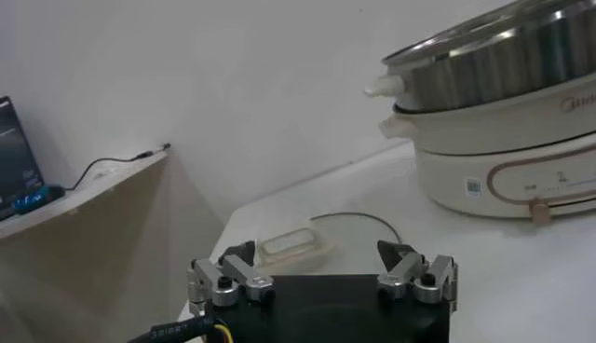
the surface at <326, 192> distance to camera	0.665 m
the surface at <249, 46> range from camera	0.697 m
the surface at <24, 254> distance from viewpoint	0.878 m
